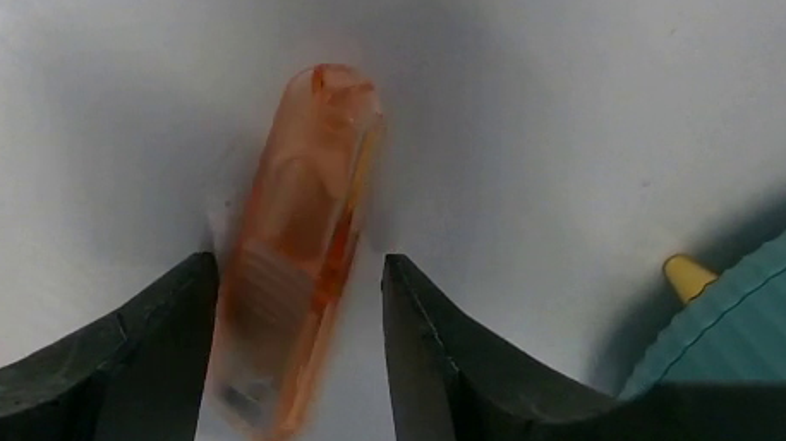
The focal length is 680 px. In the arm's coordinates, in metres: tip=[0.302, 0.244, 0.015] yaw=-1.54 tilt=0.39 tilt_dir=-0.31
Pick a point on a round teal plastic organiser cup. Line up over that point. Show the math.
Round teal plastic organiser cup: pixel (774, 320)
Where the gripper would land: (295, 268)
Error right in the image ≈ 0.095 m
Error up in the image ≈ -0.002 m
Image right, in the arm's axes = (cos(yaw), sin(yaw)) = (cos(-1.54), sin(-1.54)) = (0.031, -1.000)
Image up, in the arm's axes = (-sin(yaw), cos(yaw)) = (1.000, 0.031)
Move = error right × image right + error up × image up = 0.095 × (0.031, -1.000) + (-0.002) × (1.000, 0.031) = (0.001, -0.095) m
Goal = tip + move = (0.302, 0.244) + (0.001, -0.095) = (0.303, 0.149) m
Distance to move = √(0.001² + (-0.095)²) = 0.095 m
Lined up before moving (within 0.02 m)? 0.095 ≥ 0.02, so no
